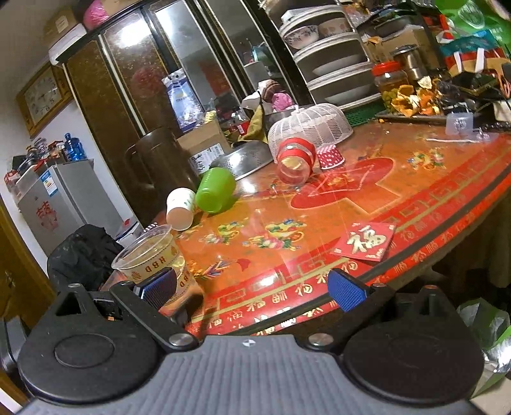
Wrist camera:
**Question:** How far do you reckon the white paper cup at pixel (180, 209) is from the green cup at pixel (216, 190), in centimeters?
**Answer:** 7.3 centimeters

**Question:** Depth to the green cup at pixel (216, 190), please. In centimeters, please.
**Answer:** 42.2 centimeters

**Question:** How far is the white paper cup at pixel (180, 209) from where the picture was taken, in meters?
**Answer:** 0.420 meters

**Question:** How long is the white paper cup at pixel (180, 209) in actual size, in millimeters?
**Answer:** 87 millimeters

